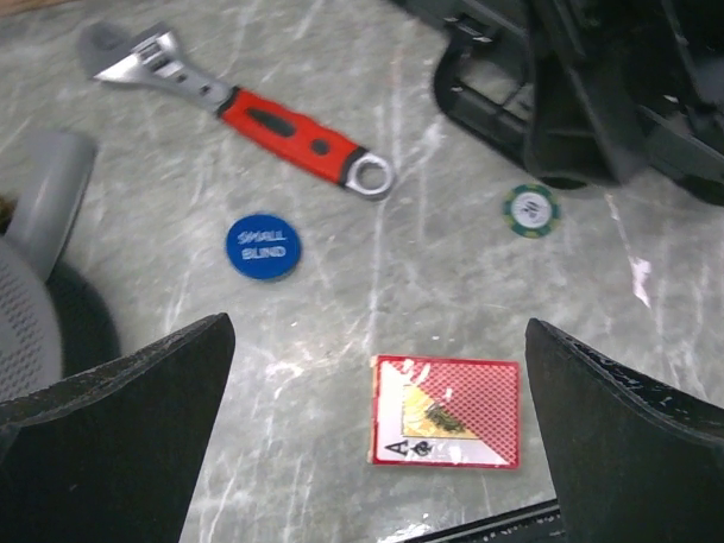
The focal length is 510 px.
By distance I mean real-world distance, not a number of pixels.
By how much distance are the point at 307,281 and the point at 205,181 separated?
10.5 centimetres

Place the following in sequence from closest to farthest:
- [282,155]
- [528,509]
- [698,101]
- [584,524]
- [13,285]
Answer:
[584,524], [698,101], [13,285], [528,509], [282,155]

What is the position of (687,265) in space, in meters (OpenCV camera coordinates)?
(0.231, -0.004, 0.346)

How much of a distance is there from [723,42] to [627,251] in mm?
200

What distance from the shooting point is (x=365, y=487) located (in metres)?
0.325

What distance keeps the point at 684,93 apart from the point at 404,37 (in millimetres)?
258

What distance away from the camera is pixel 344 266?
14.03 inches

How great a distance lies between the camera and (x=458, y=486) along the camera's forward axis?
32.3 centimetres

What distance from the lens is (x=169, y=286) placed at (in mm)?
358

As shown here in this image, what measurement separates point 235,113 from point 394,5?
0.153m

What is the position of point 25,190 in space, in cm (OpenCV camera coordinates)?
(-22.5, -5.4, 35.8)

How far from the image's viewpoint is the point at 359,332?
346 mm

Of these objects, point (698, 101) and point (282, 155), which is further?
point (282, 155)

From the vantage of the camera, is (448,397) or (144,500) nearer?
(144,500)

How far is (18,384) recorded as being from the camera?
282 millimetres

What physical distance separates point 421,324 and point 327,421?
3.46 inches

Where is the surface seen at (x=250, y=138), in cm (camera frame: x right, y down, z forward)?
(-7.8, -9.4, 36.8)

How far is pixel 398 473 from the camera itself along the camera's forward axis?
326mm

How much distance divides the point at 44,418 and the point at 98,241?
32.3cm

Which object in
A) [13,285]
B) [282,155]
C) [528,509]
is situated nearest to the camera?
[13,285]

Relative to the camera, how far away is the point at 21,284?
293 millimetres

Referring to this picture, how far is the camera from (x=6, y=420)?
0.077 metres

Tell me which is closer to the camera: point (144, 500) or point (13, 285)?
point (144, 500)
